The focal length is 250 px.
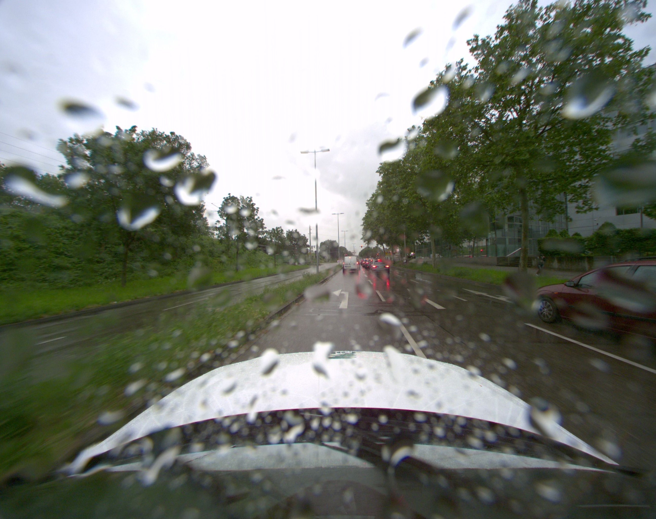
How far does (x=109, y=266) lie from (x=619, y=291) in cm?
2650

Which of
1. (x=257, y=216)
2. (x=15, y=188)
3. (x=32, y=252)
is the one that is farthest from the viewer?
(x=15, y=188)

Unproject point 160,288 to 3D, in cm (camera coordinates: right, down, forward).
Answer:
(-975, 169, 1387)

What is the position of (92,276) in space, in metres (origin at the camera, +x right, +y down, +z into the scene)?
(-16.39, 1.24, 16.77)

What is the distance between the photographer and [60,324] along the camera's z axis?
856cm

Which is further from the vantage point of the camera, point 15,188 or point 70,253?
point 15,188

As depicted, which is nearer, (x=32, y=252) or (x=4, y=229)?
(x=32, y=252)

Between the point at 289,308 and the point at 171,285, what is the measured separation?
1175 centimetres

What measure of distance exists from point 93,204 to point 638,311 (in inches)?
774

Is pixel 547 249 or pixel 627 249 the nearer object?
pixel 627 249

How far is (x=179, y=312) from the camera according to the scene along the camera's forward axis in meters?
5.00

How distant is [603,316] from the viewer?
4412 mm

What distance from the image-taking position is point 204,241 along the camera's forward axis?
127 ft

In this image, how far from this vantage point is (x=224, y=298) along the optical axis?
35.9ft

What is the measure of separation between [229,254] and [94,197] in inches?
1124

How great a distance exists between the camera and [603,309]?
4.39 metres

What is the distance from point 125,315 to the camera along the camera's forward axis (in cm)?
1119

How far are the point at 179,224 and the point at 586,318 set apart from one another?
18320 mm

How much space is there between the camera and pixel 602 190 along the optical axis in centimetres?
1058

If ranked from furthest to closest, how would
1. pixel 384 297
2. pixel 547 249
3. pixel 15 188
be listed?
pixel 15 188, pixel 547 249, pixel 384 297

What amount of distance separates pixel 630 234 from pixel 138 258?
3907cm

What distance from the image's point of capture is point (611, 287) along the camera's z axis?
14.7 feet

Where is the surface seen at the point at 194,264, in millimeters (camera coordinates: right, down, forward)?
(-16241, 802, 28860)
